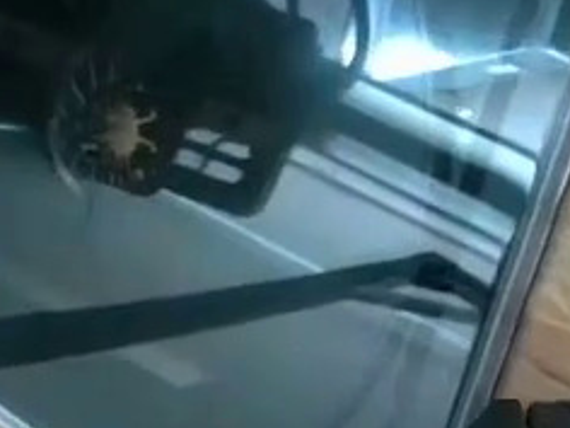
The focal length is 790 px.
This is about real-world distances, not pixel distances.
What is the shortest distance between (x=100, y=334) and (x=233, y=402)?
36mm

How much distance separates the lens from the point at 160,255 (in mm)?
154

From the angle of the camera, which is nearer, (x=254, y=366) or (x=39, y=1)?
(x=254, y=366)

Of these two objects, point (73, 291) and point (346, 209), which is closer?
point (346, 209)

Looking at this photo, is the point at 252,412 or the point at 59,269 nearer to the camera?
the point at 252,412

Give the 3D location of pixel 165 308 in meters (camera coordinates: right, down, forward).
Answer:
(-0.022, 0.018, 0.153)

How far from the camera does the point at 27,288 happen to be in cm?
17.9

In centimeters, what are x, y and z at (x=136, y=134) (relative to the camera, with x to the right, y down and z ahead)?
(-2.6, -1.4, 15.6)

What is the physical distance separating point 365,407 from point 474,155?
0.147ft

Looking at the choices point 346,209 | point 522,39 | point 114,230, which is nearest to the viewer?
point 522,39

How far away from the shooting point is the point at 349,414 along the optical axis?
0.13 m

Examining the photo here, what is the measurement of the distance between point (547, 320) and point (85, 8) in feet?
0.36

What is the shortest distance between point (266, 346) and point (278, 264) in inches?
0.58

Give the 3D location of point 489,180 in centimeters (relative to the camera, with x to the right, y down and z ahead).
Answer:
(2.9, -0.5, 10.9)

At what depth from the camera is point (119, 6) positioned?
0.16 metres

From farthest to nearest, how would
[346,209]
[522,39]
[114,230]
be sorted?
[114,230] > [346,209] > [522,39]

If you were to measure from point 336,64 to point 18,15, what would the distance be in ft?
0.26

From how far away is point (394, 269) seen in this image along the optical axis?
0.12 metres

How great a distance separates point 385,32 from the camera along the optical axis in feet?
0.39

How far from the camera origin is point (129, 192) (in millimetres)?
158

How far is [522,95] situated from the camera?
0.341 feet

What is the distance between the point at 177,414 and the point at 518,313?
0.07m

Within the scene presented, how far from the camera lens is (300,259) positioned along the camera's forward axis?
0.435 feet
